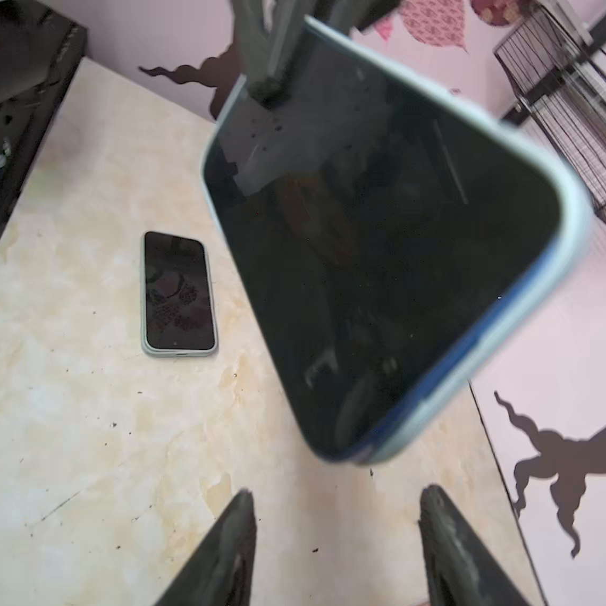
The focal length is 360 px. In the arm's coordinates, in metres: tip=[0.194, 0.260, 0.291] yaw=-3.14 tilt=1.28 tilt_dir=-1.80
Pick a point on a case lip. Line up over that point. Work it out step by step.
Case lip: pixel (564, 220)
Spot straight below the gripper: (108, 598)
Error right in the picture ≈ -0.017 m (measured in the arm's xy plane; from this camera angle, the point appears right of the landing spot)
Error up in the picture ≈ 0.020 m
Picture right, in the arm's axes = (cos(yaw), sin(yaw)) = (cos(-3.14), sin(-3.14)) = (-1.000, -0.002)
Picture up, in the arm's axes = (-sin(yaw), cos(yaw)) = (0.002, -1.000)
Move = error right · picture right + error up · picture up = -0.017 · (-1.000, -0.002) + 0.020 · (0.002, -1.000) = (0.017, -0.020) m
Target = tip + move = (0.194, 0.260) + (0.017, -0.020) = (0.211, 0.240) m
Length of the move = √(0.017² + (-0.020)²) = 0.026 m
Lined up to begin with (within 0.02 m)? 0.026 ≥ 0.02, so no
